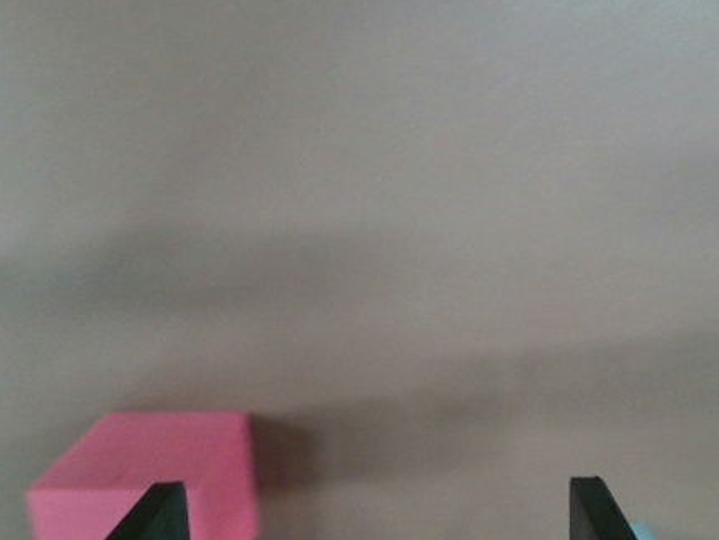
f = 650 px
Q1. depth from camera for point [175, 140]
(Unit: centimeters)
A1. 25.0 centimeters

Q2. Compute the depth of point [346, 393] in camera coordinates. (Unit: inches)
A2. 10.8 inches

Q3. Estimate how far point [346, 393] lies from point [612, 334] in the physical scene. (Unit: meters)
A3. 0.113 meters

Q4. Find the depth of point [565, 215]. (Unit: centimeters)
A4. 24.4 centimeters

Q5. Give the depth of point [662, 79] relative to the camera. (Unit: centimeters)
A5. 22.5 centimeters

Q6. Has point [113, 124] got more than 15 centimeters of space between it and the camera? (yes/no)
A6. yes

